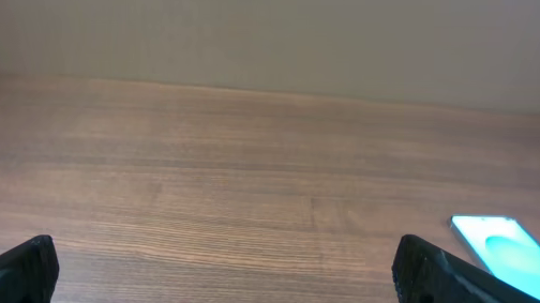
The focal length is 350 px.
Question: Along the gripper frame's vertical axis, how far is the phone from where the gripper points in inches? Leave out the unit. Positive means up.
Answer: -6.7

Question: I need the approach-axis distance from the fingertips to the phone. Answer in inches. Leave out the unit.
Answer: 6.4

Question: The phone, left of the hand or right of it?
Answer: right

